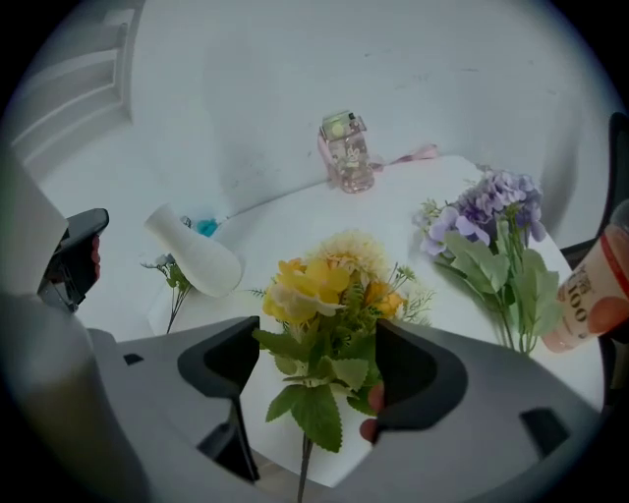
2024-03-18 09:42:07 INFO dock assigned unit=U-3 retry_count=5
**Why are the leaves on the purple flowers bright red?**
The leaves on the purple flowers are green, not red.

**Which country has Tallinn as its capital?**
Estonia

**What is the depth value of pixel column 412, row 186, in millimeters? Roughly is fine.**
Approximately 272 mm

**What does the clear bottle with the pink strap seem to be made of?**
Clear plastic or glass

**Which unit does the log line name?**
The log line names unit U-3.

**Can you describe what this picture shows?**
A gripper's dark jaws are around a bunch of yellow flowers over a white table, with purple flowers, a white vase, a clear bottle and a cup nearby.

**is the white vase at column 197, row 258 nearer to camera compared to pixel column 378, row 201
Return a boolean.**
True

**Find the distance between pixel column 221, row 255 and the camera. (Unit: millimeters) Roughly is fine.**
Approximately 259 mm

